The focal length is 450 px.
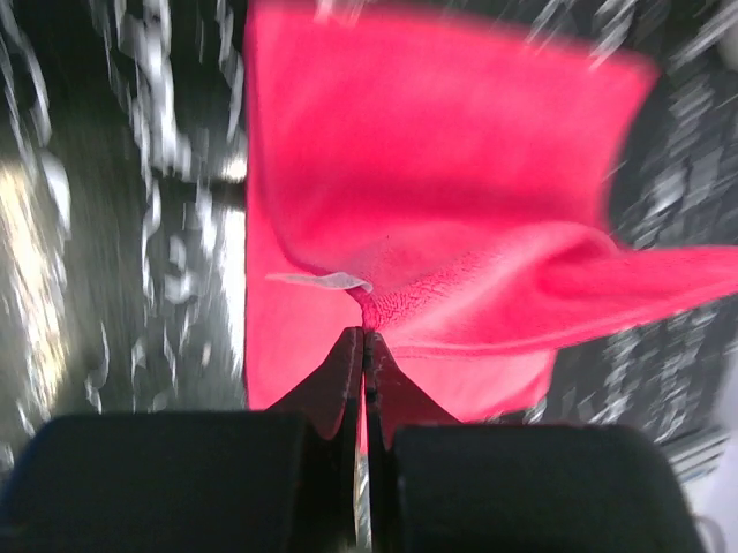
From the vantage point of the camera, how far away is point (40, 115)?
0.203 metres

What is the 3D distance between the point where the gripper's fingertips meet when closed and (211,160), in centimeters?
15.0

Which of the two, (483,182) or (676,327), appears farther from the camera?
(676,327)

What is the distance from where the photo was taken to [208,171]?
0.242m

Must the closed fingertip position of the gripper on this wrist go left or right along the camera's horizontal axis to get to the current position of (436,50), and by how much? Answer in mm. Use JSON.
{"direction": "right", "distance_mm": 42}

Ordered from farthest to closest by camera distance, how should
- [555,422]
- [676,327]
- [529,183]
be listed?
[676,327]
[555,422]
[529,183]

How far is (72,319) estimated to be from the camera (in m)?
0.239

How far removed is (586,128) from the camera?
34.3 cm

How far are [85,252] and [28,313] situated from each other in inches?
1.69

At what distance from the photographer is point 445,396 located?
37.6 cm

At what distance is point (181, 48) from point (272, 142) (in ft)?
0.201

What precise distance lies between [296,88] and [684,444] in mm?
722

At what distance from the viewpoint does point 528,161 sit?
0.327 metres

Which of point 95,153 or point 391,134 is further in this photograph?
point 391,134

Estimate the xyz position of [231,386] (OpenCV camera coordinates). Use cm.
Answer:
(-9.2, 7.0, 29.5)

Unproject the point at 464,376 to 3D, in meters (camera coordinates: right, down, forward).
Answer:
(0.078, 0.080, 0.377)

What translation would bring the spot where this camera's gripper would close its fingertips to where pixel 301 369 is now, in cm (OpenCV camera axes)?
(-4.6, 4.2, 16.1)

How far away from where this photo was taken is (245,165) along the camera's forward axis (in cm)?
24.9

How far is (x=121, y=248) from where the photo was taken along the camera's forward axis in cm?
23.7

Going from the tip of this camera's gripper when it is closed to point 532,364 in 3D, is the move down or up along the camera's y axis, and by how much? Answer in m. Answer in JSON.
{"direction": "down", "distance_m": 0.058}

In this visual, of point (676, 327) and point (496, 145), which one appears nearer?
point (496, 145)

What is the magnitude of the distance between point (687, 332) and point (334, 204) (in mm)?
487

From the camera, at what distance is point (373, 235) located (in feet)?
0.945

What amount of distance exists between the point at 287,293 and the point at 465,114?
163mm

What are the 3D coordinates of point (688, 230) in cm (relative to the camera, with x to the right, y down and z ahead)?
(32.7, -5.1, 45.6)

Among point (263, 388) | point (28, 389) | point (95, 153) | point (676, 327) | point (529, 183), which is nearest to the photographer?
point (95, 153)

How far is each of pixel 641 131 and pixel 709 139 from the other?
3.98 inches
